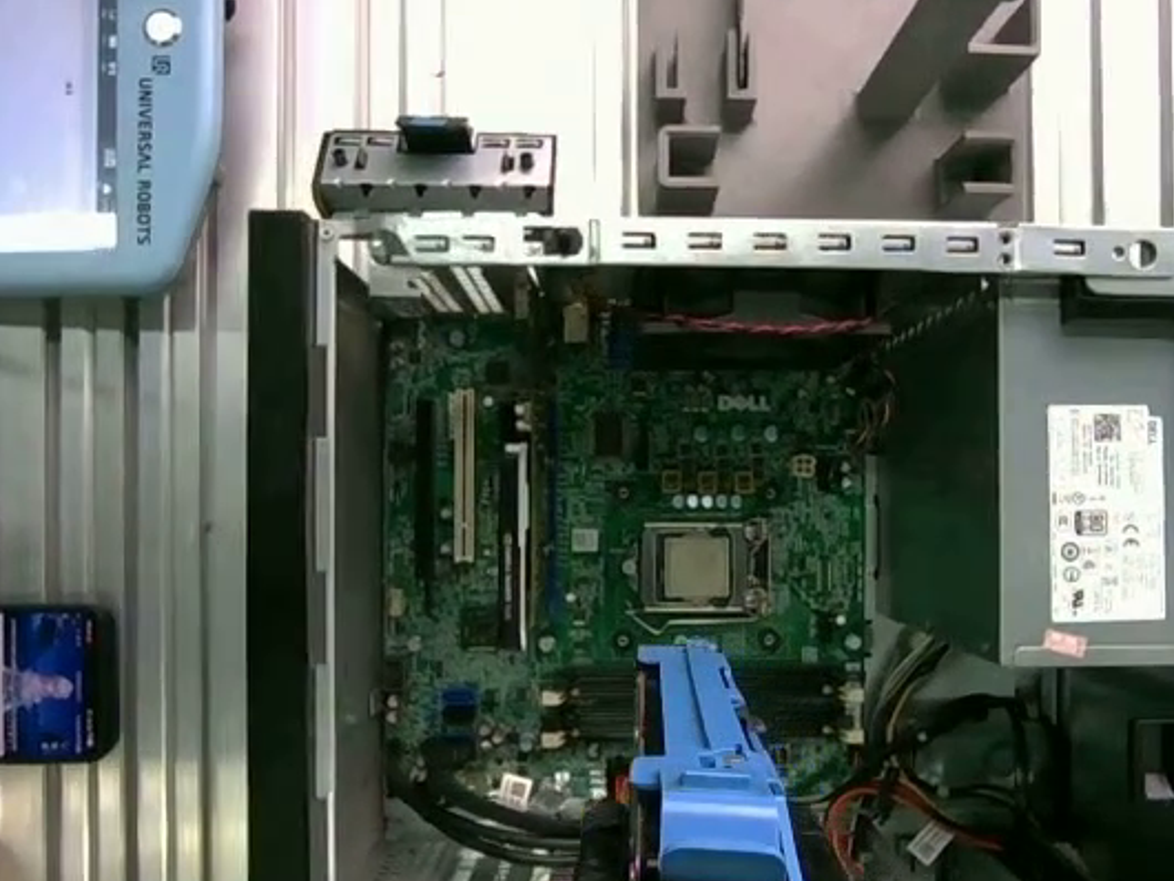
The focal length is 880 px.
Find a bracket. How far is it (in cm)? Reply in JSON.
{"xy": [707, 786], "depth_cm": 14.2}
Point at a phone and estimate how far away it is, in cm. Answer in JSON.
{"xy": [21, 685], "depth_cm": 43.5}
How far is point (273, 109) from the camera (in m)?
0.456
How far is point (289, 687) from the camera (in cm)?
28.5
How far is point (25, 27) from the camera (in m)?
0.418
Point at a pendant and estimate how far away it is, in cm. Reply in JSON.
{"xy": [76, 111], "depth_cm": 41.7}
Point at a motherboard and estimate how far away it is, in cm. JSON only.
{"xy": [674, 508], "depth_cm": 44.5}
